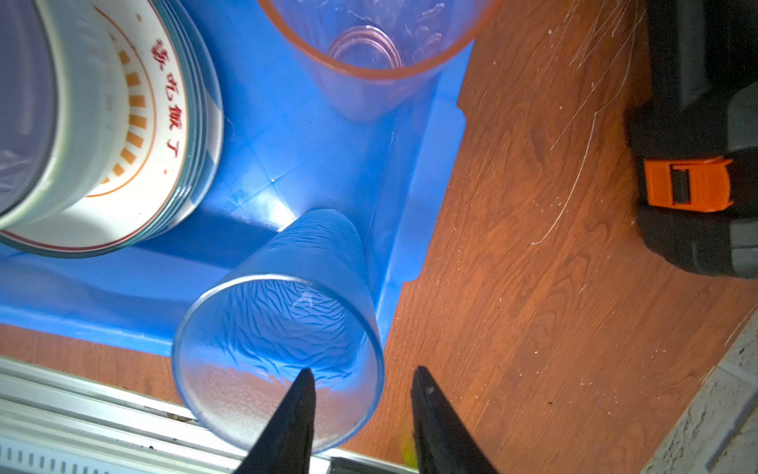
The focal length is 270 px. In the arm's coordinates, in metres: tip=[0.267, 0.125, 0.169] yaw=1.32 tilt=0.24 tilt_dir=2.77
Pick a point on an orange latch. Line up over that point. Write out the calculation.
Orange latch: at (672, 190)
Where the gripper would land: (355, 249)
Gap right in the image ~ 0.240 m
Gap up in the image ~ 0.053 m
Image right, in the arm's axes = (cos(yaw), sin(yaw)) = (cos(1.32), sin(1.32)) = (0.248, 0.969)
Image up, in the arm's axes = (-sin(yaw), cos(yaw)) = (-0.969, 0.248)
Move = gap right * image right + gap up * image up = 0.240 * (0.248, 0.969) + 0.053 * (-0.969, 0.248) = (0.008, 0.246) m
Target = tip + move = (0.267, 0.125) + (0.008, 0.246) = (0.275, 0.371) m
Distance to move = sqrt(0.008**2 + 0.246**2) = 0.246 m
Lined up before the move (within 0.02 m)? 0.246 >= 0.02, so no
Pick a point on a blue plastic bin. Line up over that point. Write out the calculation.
Blue plastic bin: at (301, 160)
Where the gripper would land: (355, 249)
Gap right in the image ~ -0.045 m
Gap up in the image ~ 0.074 m
Image right, in the arm's axes = (cos(yaw), sin(yaw)) = (cos(1.32), sin(1.32)) = (0.248, 0.969)
Image up, in the arm's axes = (-sin(yaw), cos(yaw)) = (-0.969, 0.248)
Move = gap right * image right + gap up * image up = -0.045 * (0.248, 0.969) + 0.074 * (-0.969, 0.248) = (-0.083, -0.025) m
Target = tip + move = (0.267, 0.125) + (-0.083, -0.025) = (0.184, 0.100) m
Distance to move = sqrt((-0.083)**2 + (-0.025)**2) = 0.087 m
Lined up before the move (within 0.02 m)? 0.087 >= 0.02, so no
